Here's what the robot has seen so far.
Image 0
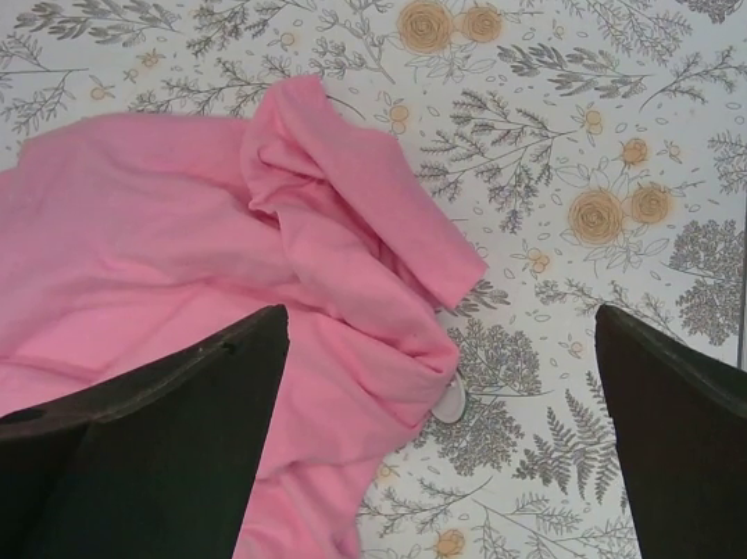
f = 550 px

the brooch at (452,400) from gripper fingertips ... 9.4 in
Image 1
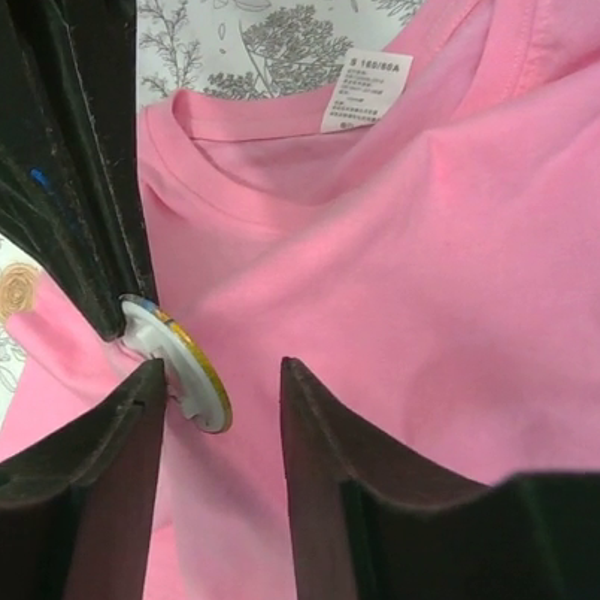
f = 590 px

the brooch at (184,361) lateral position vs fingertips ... Left by 0.4 in
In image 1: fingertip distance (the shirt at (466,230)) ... 5.6 in
